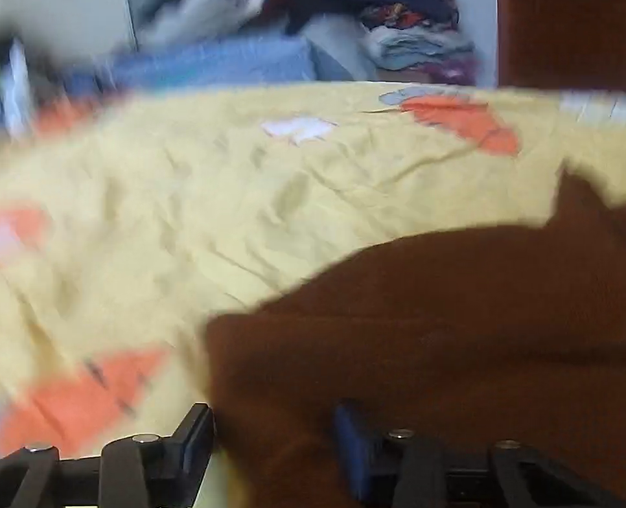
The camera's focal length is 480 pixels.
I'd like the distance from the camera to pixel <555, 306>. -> Approximately 6.6 inches.
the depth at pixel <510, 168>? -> Approximately 11.8 inches.
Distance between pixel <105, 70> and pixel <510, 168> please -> Approximately 29.3 inches.
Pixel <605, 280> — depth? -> Approximately 7.0 inches.
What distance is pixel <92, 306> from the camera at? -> Approximately 8.0 inches.
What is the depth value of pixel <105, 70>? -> Approximately 30.5 inches.
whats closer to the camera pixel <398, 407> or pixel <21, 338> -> Pixel <398, 407>.
